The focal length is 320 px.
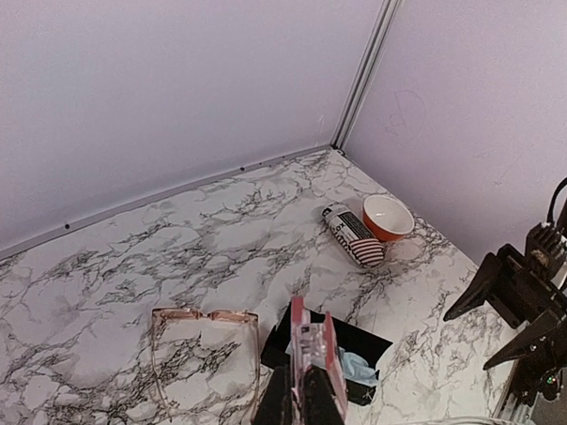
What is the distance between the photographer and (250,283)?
0.498m

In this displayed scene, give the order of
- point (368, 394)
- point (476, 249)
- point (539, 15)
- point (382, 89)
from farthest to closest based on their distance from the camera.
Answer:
point (382, 89) → point (476, 249) → point (539, 15) → point (368, 394)

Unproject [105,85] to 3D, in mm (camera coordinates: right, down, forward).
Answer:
(-275, -194, 410)

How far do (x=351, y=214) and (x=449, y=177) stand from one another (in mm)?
316

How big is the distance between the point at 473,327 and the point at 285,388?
1.982 feet

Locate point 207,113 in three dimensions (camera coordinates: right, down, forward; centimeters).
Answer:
(-14.7, -19.2, 58.5)

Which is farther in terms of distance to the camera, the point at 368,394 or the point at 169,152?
the point at 169,152

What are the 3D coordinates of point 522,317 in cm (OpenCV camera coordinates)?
(24.5, 10.9, 25.0)

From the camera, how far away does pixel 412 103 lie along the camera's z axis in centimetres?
74.2

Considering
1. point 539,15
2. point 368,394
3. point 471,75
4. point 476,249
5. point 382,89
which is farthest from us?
point 382,89

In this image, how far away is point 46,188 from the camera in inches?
17.09

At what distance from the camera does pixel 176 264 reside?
1.609 feet

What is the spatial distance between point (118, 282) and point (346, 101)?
739 mm

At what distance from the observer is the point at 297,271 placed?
1.766ft

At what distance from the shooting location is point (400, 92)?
75.7 cm

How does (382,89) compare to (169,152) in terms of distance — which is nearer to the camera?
(169,152)

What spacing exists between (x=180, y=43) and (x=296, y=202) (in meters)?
0.392

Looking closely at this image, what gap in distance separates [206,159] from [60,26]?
0.406 m

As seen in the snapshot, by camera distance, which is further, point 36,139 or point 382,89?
point 382,89

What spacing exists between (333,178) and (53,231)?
63.3 cm

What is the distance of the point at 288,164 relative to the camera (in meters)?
0.780

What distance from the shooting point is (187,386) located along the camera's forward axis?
35.3 cm

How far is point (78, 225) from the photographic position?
0.498m
